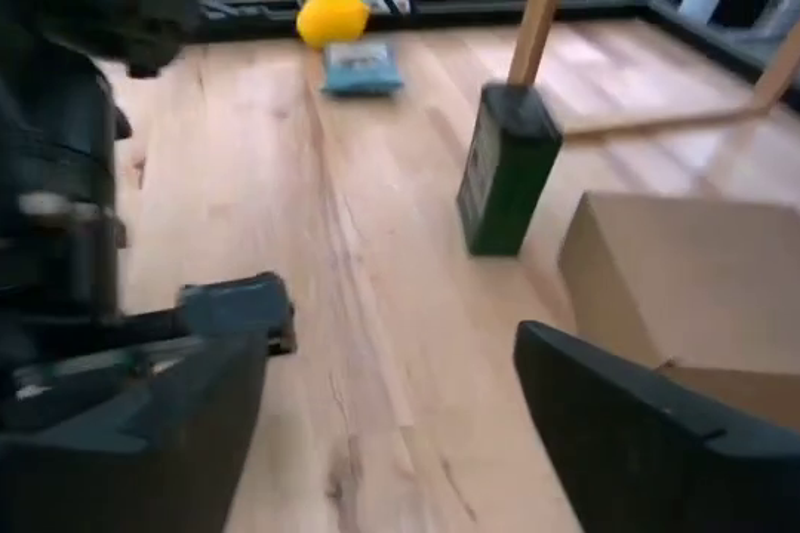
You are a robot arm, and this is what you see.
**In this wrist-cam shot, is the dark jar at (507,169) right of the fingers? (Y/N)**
Y

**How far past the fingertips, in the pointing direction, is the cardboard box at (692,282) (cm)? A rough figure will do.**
9 cm

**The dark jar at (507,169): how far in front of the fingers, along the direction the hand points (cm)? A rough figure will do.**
14 cm

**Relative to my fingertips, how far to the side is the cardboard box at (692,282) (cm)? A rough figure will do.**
right 13 cm

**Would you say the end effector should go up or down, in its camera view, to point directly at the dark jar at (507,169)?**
up

